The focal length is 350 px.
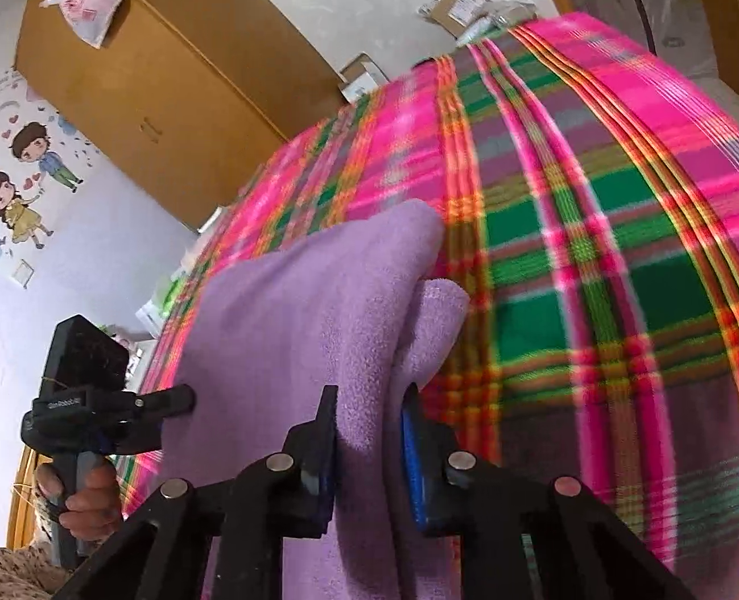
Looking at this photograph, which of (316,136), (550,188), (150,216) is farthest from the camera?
(150,216)

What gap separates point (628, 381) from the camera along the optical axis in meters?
0.11

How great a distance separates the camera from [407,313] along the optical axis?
118 mm

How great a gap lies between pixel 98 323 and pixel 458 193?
4.963 ft

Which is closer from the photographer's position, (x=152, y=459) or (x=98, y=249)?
(x=152, y=459)

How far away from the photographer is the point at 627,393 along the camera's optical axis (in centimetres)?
10.9

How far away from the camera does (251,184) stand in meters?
0.69

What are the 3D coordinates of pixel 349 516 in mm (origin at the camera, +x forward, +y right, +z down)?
(83, -6, 60)

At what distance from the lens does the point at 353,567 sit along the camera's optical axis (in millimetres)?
76

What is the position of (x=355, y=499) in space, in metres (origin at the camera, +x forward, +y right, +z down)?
(0.085, -0.004, 0.055)

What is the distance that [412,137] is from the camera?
0.35m

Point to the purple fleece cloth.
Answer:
[288,330]

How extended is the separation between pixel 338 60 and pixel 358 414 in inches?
61.61

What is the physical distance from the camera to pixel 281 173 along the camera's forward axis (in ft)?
1.92

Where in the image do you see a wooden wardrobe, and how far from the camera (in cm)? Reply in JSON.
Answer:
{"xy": [157, 74], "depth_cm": 80.6}

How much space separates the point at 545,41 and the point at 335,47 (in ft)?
3.89

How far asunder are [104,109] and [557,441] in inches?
63.07

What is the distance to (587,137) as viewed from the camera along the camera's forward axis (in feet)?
0.64

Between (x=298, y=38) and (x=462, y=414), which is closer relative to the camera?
(x=462, y=414)
